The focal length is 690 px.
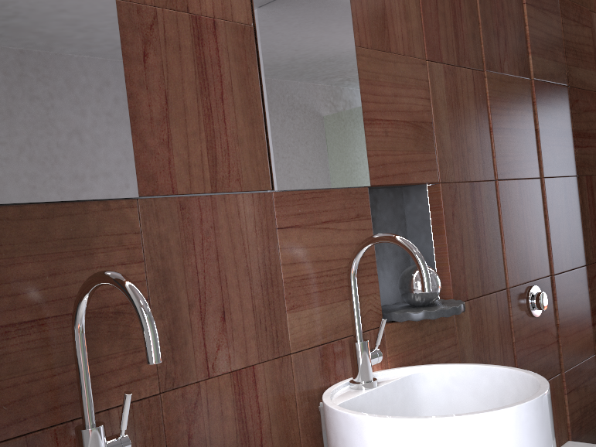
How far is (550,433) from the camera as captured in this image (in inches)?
46.7

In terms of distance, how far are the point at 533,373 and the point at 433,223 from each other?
582mm

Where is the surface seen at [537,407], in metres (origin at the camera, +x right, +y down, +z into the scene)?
(0.40, 0.31, 1.15)

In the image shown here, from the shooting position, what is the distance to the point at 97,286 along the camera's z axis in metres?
0.89

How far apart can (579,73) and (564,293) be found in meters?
0.78

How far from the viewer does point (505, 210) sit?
2.06 meters

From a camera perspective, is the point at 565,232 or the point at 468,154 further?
the point at 565,232

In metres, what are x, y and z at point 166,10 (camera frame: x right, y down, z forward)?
(-0.22, -0.36, 1.17)

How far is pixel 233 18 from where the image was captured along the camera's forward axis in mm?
1293

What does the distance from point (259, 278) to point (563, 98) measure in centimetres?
163

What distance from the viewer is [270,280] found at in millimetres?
1300

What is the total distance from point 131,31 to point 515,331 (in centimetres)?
144

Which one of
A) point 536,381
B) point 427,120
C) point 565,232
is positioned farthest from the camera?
point 565,232

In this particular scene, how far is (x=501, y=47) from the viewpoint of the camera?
2130mm

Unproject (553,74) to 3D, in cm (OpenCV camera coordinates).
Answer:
(87, -50, 240)

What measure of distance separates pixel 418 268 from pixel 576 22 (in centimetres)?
159

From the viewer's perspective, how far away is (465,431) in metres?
1.09

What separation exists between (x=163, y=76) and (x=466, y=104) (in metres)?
1.05

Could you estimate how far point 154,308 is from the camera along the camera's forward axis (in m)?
1.09

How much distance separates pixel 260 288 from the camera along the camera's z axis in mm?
1277

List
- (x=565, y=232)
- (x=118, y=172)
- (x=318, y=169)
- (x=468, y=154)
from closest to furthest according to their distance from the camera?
(x=118, y=172) < (x=318, y=169) < (x=468, y=154) < (x=565, y=232)

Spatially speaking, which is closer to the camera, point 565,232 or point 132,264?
point 132,264

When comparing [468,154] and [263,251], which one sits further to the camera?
[468,154]
